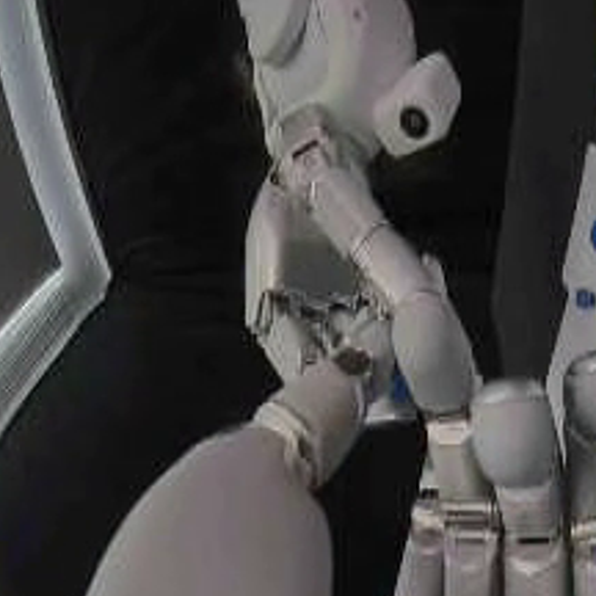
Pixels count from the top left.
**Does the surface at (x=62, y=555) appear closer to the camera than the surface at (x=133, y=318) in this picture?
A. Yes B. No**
A

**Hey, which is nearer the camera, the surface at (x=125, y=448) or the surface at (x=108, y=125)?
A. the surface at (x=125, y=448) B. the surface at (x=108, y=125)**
A

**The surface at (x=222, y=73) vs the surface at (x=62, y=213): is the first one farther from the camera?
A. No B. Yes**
A

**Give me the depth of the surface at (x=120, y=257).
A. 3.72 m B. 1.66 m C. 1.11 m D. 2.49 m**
B

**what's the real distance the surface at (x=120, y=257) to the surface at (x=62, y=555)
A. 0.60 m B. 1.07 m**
B

